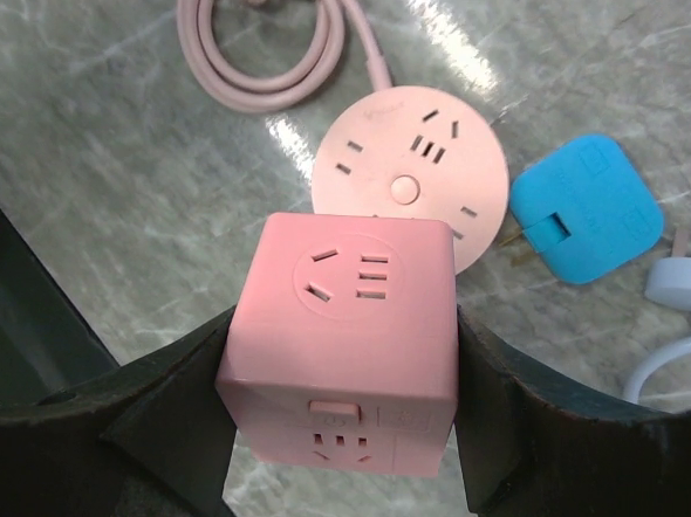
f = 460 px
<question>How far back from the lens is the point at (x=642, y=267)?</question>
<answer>roughly 23.3 centimeters</answer>
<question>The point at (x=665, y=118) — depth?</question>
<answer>roughly 21.6 centimeters</answer>
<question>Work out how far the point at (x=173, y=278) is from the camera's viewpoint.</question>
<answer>roughly 31.6 centimeters</answer>
